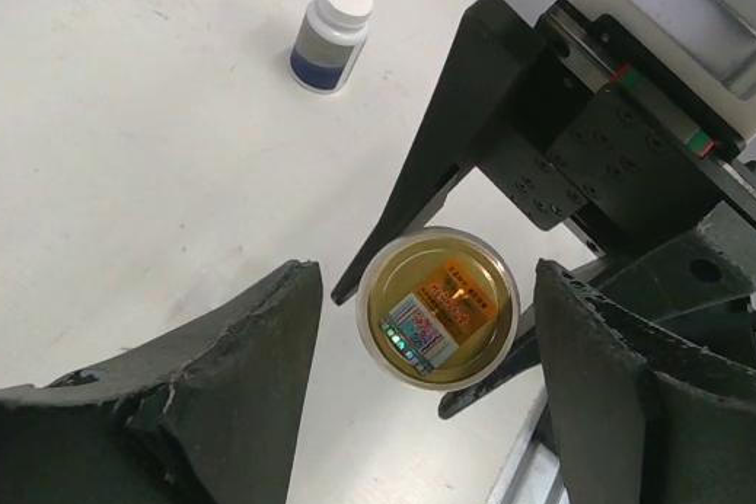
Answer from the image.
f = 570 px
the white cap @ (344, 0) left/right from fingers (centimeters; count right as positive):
-6.2
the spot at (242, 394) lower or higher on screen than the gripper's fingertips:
lower
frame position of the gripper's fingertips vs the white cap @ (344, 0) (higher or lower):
lower
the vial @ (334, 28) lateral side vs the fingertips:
left
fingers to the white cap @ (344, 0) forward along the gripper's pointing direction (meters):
0.294
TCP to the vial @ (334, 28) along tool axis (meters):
0.284
